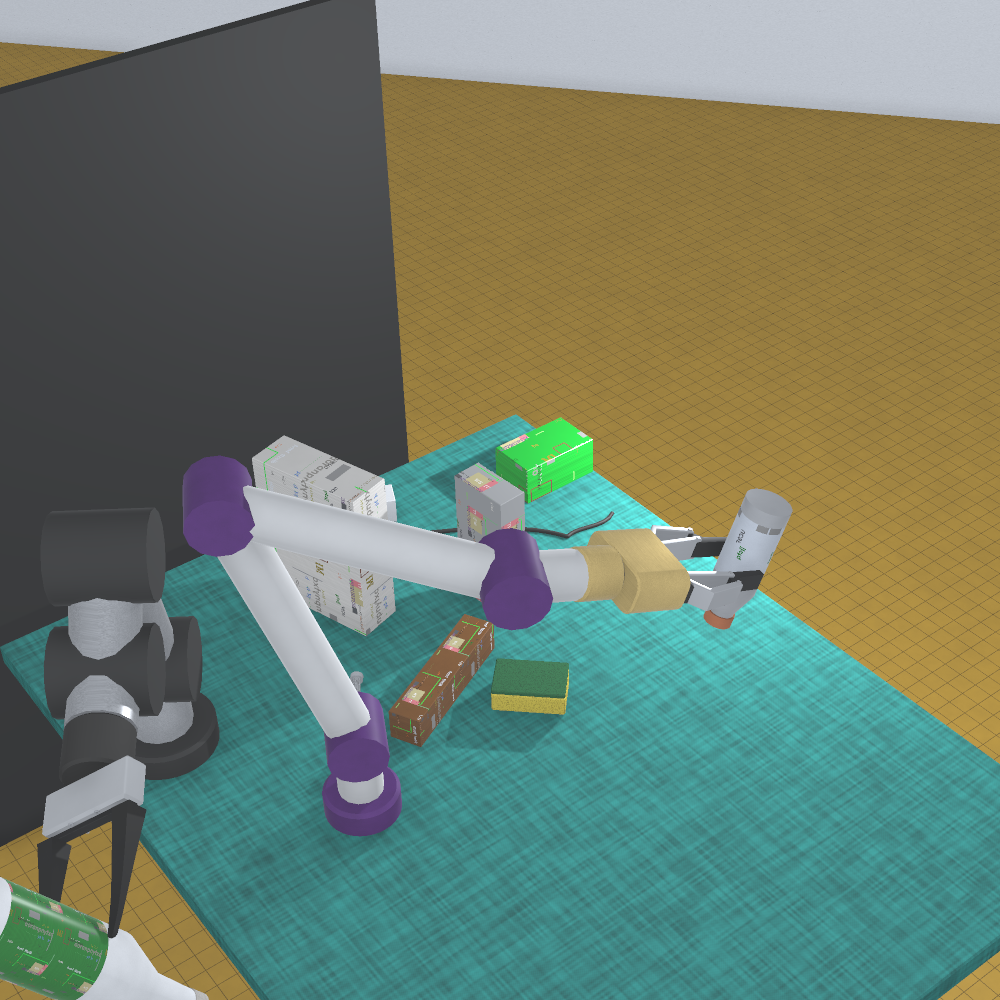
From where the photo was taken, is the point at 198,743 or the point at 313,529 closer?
the point at 313,529

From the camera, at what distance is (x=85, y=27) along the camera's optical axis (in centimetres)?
522.1

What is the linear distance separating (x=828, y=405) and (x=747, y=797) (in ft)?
6.21

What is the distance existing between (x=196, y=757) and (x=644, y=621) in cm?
57.1

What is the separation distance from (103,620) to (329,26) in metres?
1.03

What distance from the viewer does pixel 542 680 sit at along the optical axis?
1.91 metres

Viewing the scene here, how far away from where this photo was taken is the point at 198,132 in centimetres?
222.3

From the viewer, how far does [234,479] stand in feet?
4.96

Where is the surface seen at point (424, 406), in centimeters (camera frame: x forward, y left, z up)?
(359.9, 16.5, 20.5)

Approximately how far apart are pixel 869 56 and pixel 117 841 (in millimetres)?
3773

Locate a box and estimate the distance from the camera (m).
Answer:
(441, 680), 1.899 m

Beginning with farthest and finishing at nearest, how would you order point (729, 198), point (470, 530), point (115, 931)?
point (729, 198)
point (470, 530)
point (115, 931)

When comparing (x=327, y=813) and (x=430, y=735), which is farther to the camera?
(x=430, y=735)

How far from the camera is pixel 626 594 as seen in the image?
1.56m

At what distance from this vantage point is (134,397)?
236.9 centimetres

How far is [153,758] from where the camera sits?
71.72 inches

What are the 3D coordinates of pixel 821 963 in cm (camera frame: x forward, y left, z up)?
(162.5, -31.8, -45.9)

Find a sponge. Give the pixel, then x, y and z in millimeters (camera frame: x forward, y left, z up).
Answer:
(530,686), at (1900, -35, -216)

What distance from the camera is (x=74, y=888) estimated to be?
256.0cm
